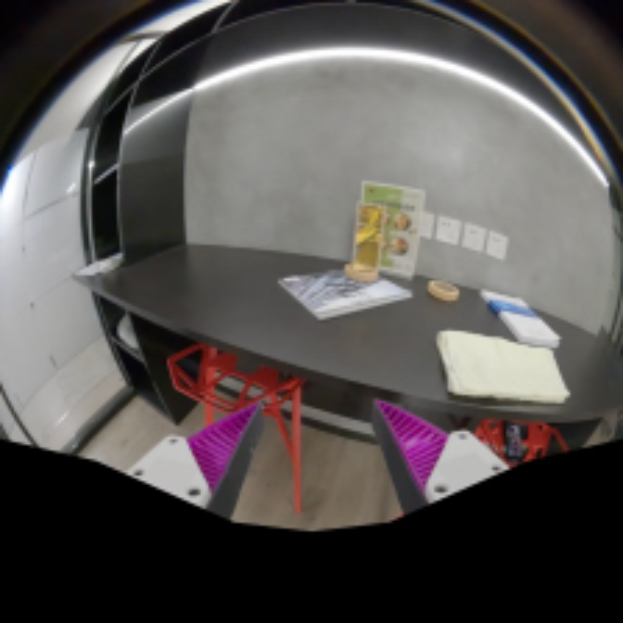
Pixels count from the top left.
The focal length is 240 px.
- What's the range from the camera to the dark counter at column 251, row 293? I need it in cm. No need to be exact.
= 62
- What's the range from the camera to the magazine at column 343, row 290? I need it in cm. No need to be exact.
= 63
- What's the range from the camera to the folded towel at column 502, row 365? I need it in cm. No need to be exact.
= 35
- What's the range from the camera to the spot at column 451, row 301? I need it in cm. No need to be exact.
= 64
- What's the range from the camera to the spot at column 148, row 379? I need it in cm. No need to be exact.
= 140
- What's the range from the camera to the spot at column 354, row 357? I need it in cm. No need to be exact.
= 41
